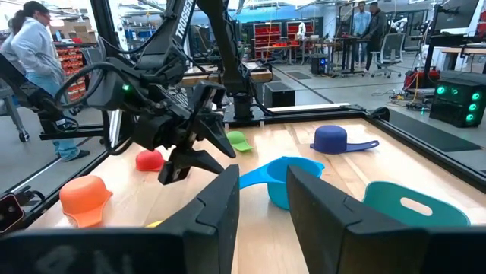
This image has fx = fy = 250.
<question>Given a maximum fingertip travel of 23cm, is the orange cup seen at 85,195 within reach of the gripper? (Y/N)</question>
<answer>N.</answer>
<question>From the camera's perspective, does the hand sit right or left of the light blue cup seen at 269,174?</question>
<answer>Left.</answer>
